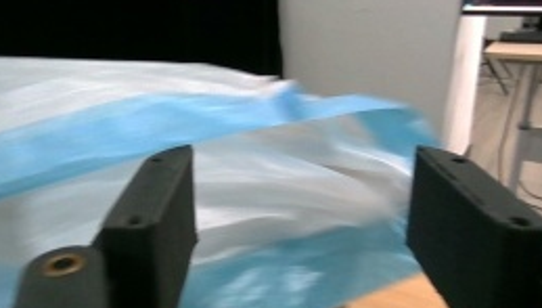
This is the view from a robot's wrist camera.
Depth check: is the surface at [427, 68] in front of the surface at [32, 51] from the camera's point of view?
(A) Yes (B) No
(B) No
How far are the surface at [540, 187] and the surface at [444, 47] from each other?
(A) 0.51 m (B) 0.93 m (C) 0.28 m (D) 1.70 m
(B) 0.93 m
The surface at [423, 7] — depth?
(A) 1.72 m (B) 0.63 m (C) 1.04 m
(A) 1.72 m
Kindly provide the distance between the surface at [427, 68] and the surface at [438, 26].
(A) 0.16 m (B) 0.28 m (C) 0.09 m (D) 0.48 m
(A) 0.16 m
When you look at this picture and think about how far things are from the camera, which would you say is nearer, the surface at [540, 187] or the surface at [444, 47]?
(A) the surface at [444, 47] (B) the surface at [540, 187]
(A) the surface at [444, 47]
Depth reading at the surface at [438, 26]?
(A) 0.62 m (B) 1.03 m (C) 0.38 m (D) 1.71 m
(D) 1.71 m
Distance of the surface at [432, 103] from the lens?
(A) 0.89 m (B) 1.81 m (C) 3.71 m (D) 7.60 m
(B) 1.81 m
